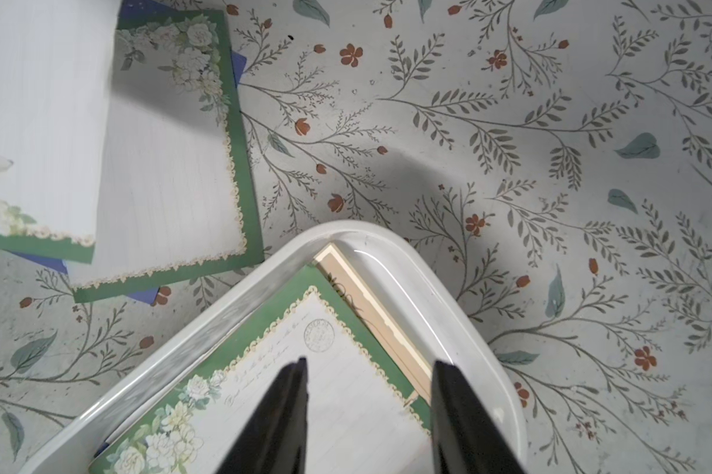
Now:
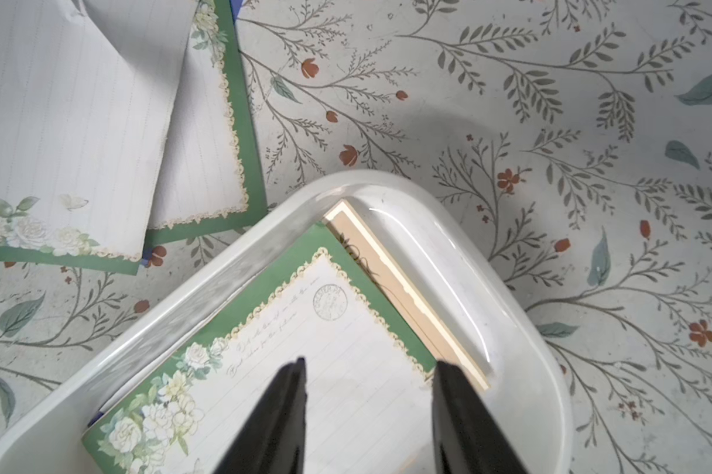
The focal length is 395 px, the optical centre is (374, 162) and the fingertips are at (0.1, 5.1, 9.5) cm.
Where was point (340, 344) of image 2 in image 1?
[327, 374]
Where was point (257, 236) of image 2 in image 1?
[256, 278]
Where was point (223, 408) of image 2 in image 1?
[221, 435]
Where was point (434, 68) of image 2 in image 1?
[410, 127]
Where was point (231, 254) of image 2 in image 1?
[233, 295]
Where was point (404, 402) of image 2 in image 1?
[386, 427]
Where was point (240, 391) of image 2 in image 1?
[237, 419]
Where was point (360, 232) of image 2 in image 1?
[346, 271]
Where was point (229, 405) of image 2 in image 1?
[226, 432]
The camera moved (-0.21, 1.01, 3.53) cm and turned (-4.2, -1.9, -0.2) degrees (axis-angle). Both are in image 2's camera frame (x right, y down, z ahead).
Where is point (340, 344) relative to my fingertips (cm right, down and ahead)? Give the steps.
Same point in image 1: (327, 374)
Lens distortion: small
Corrected for the turn = (327, 374) rotated by (4.2, 1.9, 0.2) degrees = (341, 337)
Shift in y = 337 - 344 = -7 px, too small to triangulate
Depth ≈ 22.3 cm
Right of the camera ≈ -2.0 cm
Down from the camera ≈ 9.6 cm
From the fingertips = (right, down, depth) - fingertips = (-2.0, 9.6, 22.3) - (0.1, 5.1, 9.5) = (-2.1, 4.5, 12.8) cm
Would the fingertips close on that exact spot? no
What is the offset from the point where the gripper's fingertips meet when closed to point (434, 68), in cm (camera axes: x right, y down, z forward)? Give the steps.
Same point in image 1: (410, 127)
Lens distortion: small, but non-square pixels can throw off triangulation
Depth ≈ 24.3 cm
Right of the camera ≈ 3.7 cm
Down from the camera ≈ -5.4 cm
From the fingertips = (right, down, depth) - fingertips = (3.7, -5.4, 24.3) - (0.1, 5.1, 9.5) = (3.6, -10.5, 14.8) cm
Would the fingertips close on that exact spot? no
